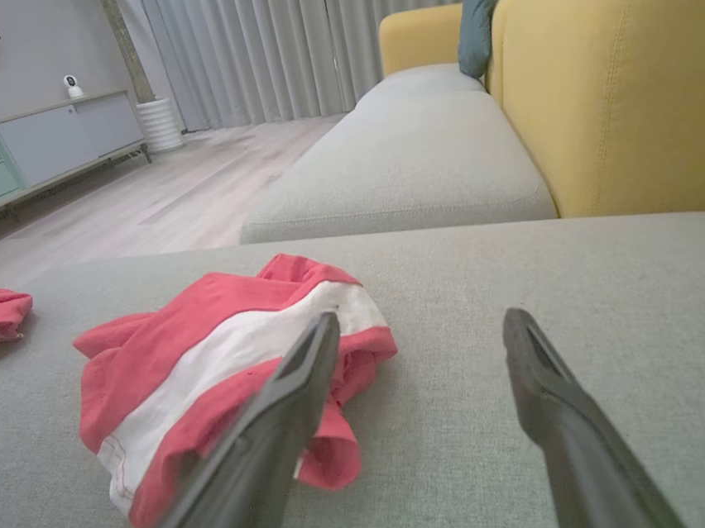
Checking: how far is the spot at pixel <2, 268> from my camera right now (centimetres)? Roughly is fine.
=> 181 cm.
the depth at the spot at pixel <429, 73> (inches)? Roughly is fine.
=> 88 in.
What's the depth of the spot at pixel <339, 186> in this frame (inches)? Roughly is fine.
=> 30 in.
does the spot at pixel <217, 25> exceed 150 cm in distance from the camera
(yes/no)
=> Yes.
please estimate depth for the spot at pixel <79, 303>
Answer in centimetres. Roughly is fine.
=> 49 cm.
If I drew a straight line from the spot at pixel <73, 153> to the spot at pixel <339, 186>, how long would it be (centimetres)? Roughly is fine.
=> 245 cm.
